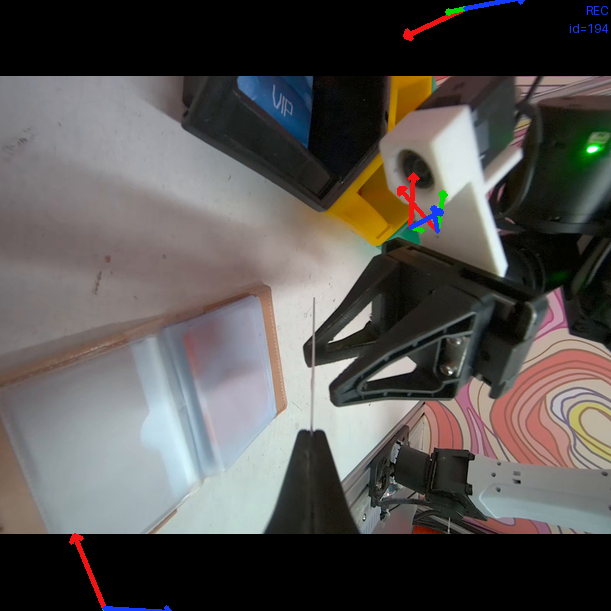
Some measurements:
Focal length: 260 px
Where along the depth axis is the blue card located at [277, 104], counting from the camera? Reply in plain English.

I'd estimate 17.4 cm.

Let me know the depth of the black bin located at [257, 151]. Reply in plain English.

That's 14.5 cm.

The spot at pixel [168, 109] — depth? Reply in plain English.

Maybe 13.7 cm.

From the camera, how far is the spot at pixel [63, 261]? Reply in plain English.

About 10.9 cm from the camera.

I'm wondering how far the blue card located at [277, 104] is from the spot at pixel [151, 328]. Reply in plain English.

About 15.8 cm apart.

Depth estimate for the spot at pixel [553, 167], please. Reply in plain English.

It's about 14.0 cm away.

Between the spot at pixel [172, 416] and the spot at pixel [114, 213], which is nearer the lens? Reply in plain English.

The spot at pixel [114, 213] is closer.

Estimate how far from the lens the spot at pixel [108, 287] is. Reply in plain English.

Depth: 12.3 cm.

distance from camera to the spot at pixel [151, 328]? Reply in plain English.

13.6 cm, roughly.

